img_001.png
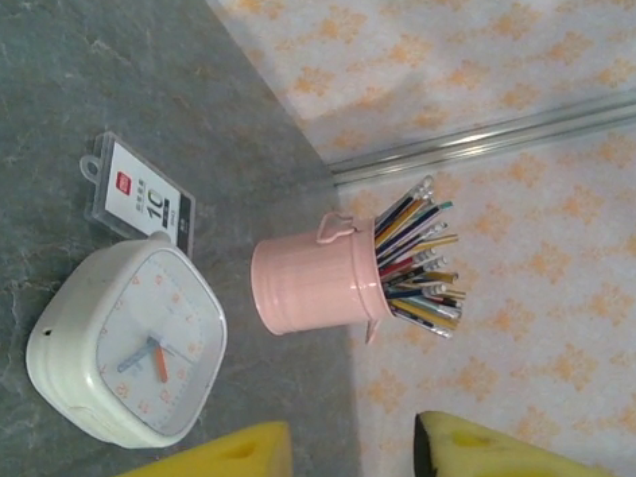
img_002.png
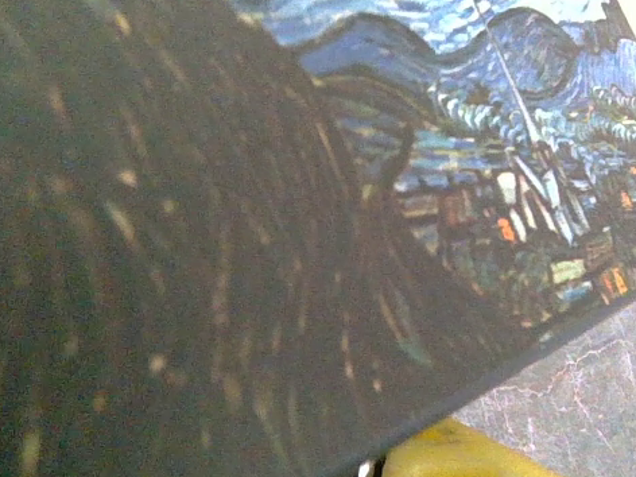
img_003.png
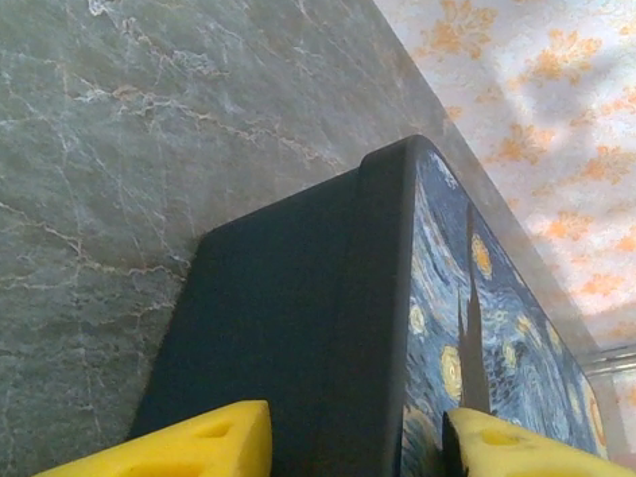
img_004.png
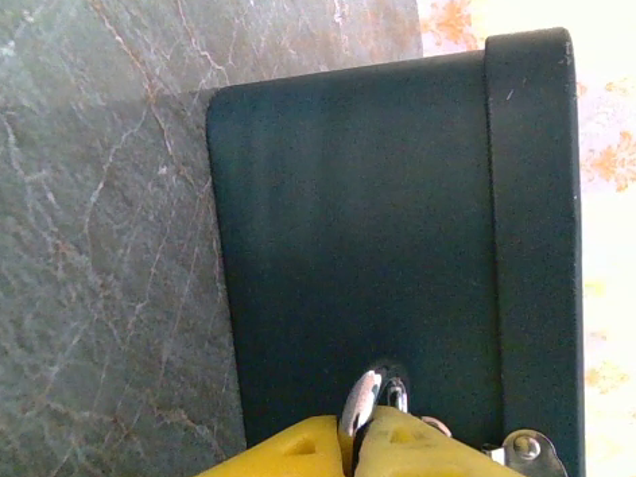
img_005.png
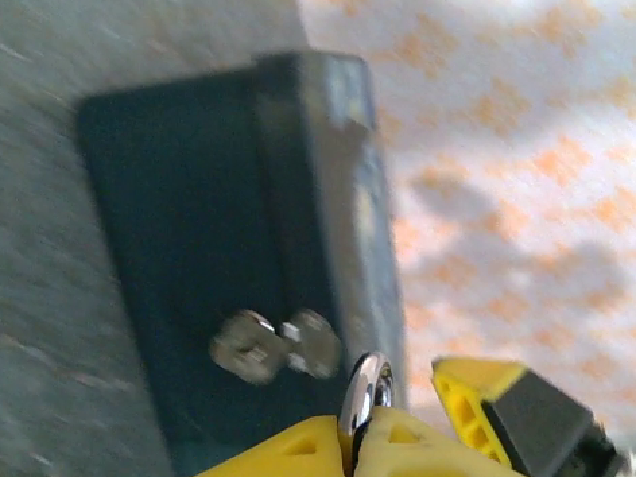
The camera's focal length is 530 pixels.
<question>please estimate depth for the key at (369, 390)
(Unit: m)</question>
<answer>0.091 m</answer>
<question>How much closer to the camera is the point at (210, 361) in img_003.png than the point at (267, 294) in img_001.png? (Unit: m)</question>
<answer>0.343 m</answer>
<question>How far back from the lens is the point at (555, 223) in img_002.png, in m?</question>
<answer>0.070 m</answer>
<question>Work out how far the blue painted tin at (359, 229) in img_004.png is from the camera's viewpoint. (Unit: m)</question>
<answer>0.108 m</answer>
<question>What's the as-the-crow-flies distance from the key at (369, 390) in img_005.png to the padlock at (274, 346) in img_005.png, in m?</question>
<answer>0.075 m</answer>
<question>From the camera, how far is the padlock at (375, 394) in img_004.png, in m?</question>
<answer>0.089 m</answer>
